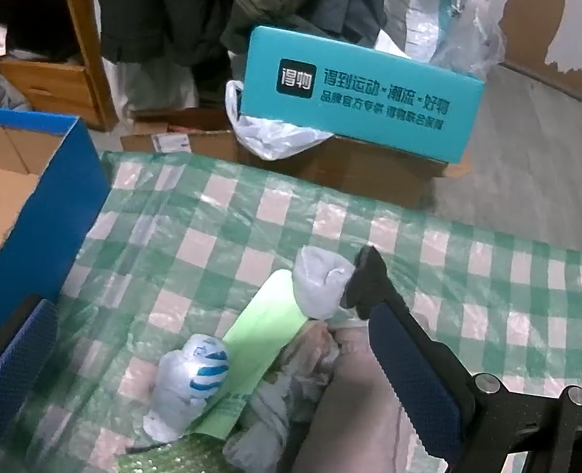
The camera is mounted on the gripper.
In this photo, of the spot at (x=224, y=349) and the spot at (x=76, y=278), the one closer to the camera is the spot at (x=224, y=349).
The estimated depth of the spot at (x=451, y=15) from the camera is 0.446 m.
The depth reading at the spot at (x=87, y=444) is 0.247 m.
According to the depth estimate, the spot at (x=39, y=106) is 0.861 m from the camera.
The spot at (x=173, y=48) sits 0.560 m from the camera.
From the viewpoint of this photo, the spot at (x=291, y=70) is 0.489 m away.
